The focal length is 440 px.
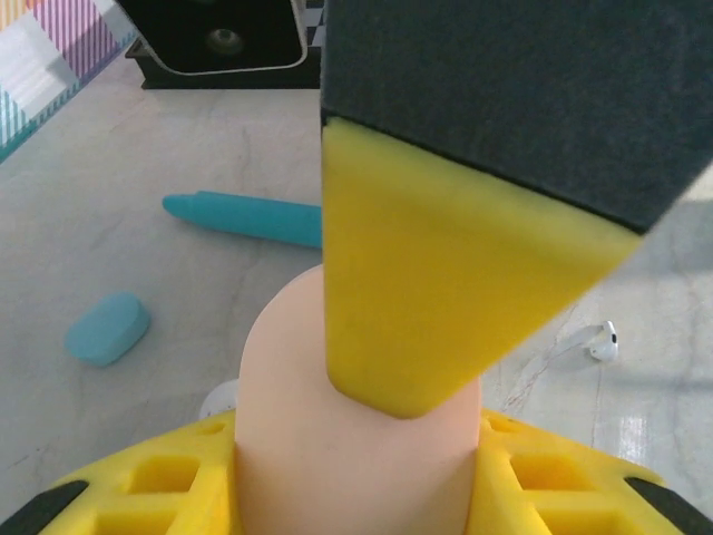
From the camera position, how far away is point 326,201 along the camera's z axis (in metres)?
0.047

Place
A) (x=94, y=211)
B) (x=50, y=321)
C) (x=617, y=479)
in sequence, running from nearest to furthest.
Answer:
1. (x=617, y=479)
2. (x=50, y=321)
3. (x=94, y=211)

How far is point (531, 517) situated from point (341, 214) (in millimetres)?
43

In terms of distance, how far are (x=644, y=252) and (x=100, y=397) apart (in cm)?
42.9

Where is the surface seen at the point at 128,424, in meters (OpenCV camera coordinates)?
(-0.155, 0.109, 0.304)

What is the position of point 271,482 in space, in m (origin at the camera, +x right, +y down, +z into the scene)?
(-0.012, 0.034, 0.069)

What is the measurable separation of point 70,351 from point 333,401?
12.55 inches

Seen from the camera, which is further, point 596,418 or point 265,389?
point 596,418

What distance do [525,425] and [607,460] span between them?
0.014m

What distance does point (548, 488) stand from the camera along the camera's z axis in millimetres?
68

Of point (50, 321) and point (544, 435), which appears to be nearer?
point (544, 435)

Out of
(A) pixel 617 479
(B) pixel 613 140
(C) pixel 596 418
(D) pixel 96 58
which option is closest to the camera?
(B) pixel 613 140

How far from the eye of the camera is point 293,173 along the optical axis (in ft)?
1.401

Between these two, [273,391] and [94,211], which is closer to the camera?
[273,391]

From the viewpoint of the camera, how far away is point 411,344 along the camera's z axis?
5.5 centimetres

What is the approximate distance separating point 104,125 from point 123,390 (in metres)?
0.334

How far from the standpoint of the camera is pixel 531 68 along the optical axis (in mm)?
40

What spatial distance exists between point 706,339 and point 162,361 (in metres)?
0.390

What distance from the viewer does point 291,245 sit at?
1.239ft

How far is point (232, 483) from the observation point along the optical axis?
0.068 metres

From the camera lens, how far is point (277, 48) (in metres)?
0.117

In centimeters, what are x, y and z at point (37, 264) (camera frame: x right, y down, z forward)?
(-28.4, -0.4, 39.3)

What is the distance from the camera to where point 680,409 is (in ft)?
0.908
